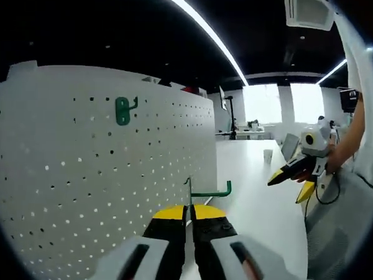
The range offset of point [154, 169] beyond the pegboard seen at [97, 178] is 0.09 meters.
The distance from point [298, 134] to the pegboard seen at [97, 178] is 6.09 meters.
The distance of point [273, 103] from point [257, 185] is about 5.42 meters.
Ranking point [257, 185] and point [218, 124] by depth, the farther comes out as point [218, 124].
